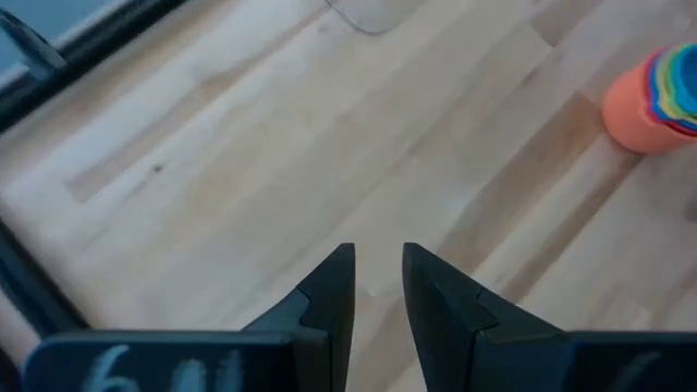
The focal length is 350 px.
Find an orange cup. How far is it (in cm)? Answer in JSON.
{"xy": [645, 135], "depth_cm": 29.5}
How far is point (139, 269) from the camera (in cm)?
28.3
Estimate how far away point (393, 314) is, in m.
0.288
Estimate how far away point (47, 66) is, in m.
0.285
